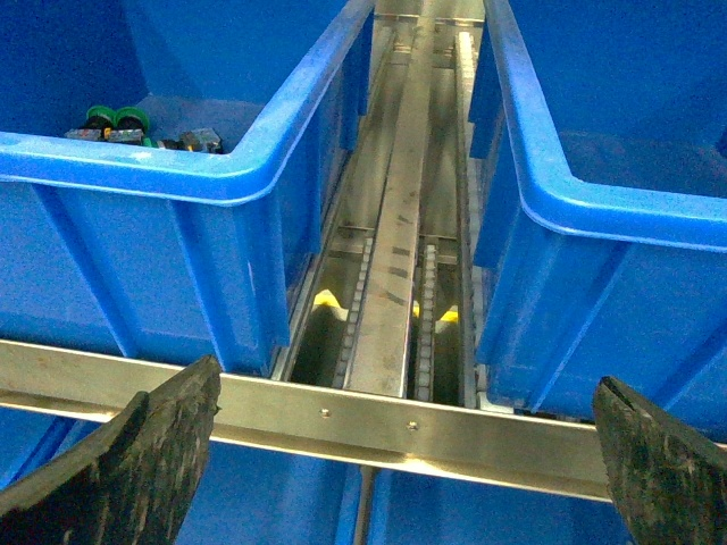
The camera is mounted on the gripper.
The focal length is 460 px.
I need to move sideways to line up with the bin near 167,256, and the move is 105 mm left.
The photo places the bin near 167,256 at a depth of 223 mm.
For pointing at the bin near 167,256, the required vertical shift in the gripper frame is down.
